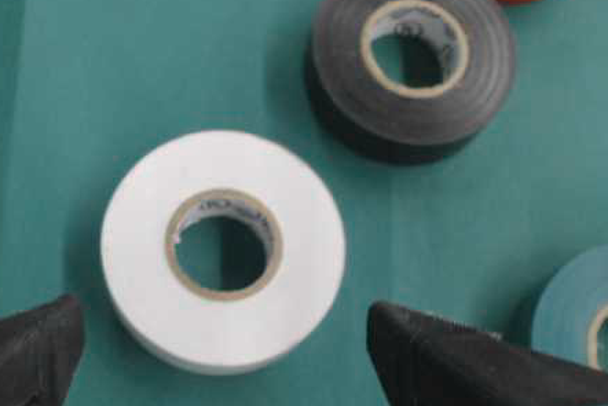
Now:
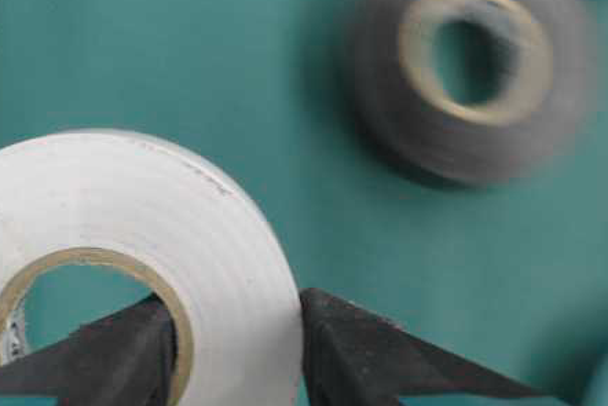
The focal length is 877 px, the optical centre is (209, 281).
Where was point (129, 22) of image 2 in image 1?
[125, 38]
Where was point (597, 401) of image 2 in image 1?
[544, 323]
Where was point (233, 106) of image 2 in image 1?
[213, 101]
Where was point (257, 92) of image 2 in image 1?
[233, 90]
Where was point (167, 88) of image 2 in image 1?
[157, 88]
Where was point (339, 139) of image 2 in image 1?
[303, 125]
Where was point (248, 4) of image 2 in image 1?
[222, 23]
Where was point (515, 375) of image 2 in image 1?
[472, 317]
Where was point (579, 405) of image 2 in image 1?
[533, 343]
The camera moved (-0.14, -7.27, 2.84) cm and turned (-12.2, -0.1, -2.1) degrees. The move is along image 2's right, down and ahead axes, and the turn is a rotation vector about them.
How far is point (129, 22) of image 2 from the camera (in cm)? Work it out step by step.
Match in image 1: (125, 38)
Lens distortion: small
Without the rotation = (125, 38) rotated by (12.2, 0.1, 2.1) degrees = (133, -182)
Disparity in y = -182 - 22 = -204 px
Pixels from centre = -182 - 281 = -463 px
Depth = (focal length × move down - pixels from centre × move ahead) / disparity = (877 × (-7.27) - (-463) × 2.84) / (-204) = (-6375.79 - (-1314.92)) / (-204) = -5060.87 / (-204) = 24.8 cm
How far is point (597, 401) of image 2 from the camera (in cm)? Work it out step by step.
Match in image 1: (544, 323)
Lens distortion: small
Without the rotation = (544, 323) rotated by (12.2, 0.1, 2.1) degrees = (551, 147)
Disparity in y = 147 - 401 = -254 px
Pixels from centre = 147 - 281 = -134 px
Depth = (focal length × move down - pixels from centre × move ahead) / disparity = (877 × (-7.27) - (-134) × 2.84) / (-254) = (-6375.79 - (-380.56)) / (-254) = -5995.23 / (-254) = 23.6 cm
